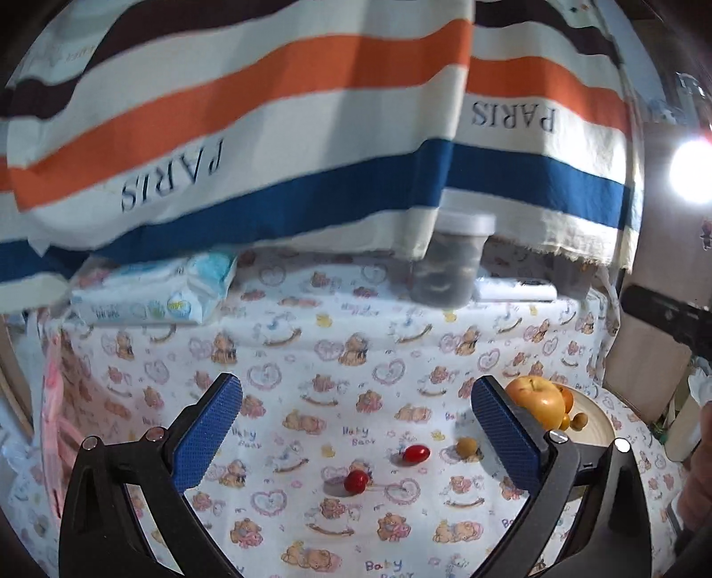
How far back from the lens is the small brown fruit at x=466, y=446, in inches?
About 9.9 inches
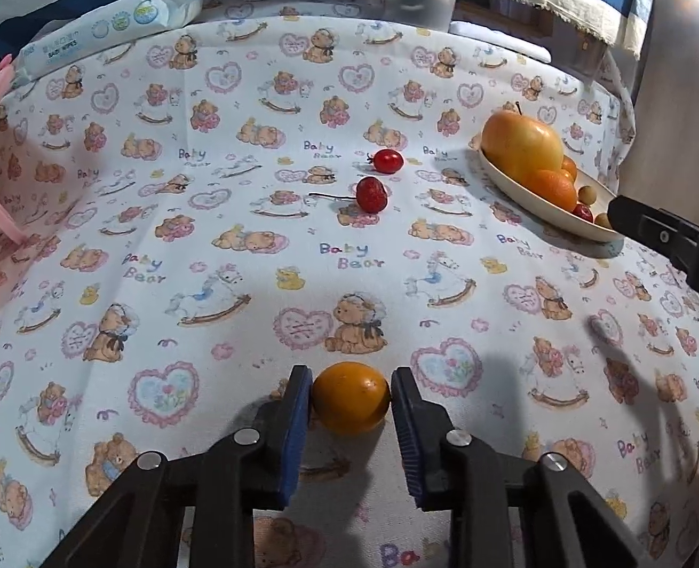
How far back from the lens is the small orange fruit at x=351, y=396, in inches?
About 4.1 inches
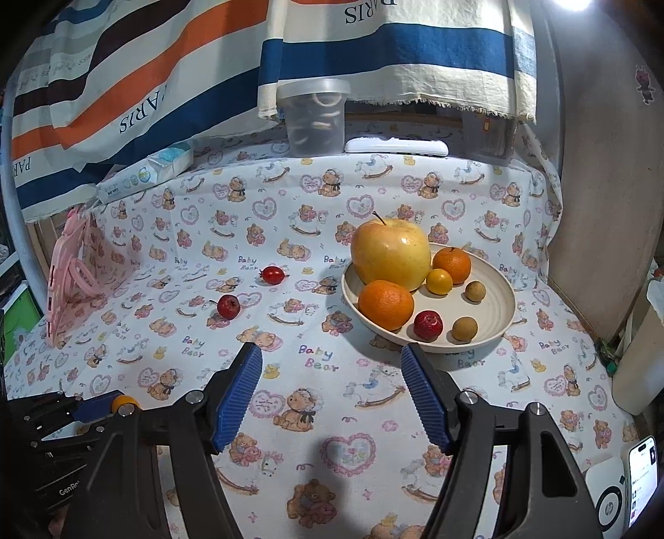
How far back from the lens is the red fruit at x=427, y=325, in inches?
About 8.3 inches
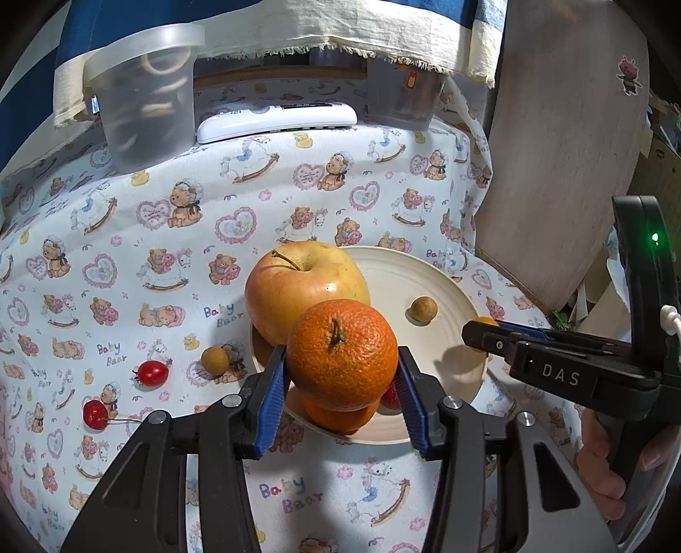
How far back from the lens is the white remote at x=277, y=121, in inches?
About 7.0 inches
